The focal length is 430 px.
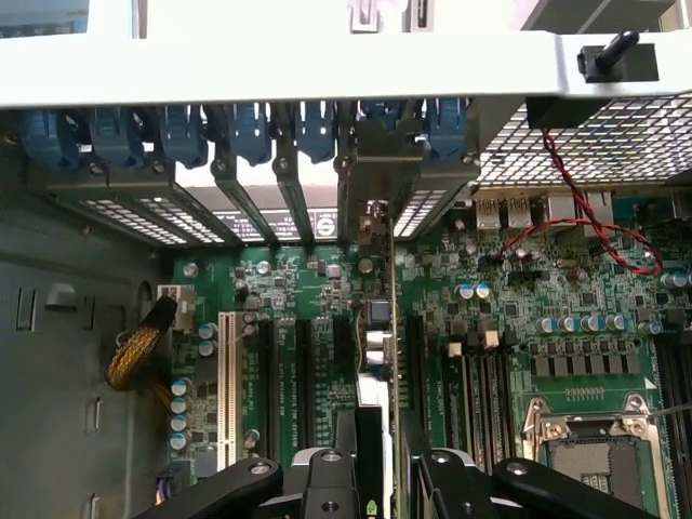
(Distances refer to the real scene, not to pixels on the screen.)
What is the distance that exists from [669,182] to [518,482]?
0.21 metres

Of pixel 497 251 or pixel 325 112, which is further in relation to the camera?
pixel 497 251

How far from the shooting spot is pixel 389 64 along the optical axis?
10.0 centimetres

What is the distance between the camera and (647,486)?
0.756 feet

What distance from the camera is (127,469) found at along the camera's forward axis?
199 millimetres

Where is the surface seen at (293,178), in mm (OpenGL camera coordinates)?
(-17, 29, -142)

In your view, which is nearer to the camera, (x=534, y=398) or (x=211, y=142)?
(x=211, y=142)

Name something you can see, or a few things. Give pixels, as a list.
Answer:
- gpu (389, 324)

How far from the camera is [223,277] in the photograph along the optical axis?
24.5 centimetres

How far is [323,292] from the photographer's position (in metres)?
0.24

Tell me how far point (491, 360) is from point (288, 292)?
4.76 inches

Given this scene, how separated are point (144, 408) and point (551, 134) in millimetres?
226

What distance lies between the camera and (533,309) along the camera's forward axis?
0.24 metres

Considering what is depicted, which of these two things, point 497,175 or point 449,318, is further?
point 449,318

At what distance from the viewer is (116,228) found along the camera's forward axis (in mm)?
192

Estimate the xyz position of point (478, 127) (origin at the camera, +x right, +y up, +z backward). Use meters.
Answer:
(0.045, 0.046, -0.142)

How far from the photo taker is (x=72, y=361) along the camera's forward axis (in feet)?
0.54

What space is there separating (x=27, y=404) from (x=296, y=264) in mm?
141
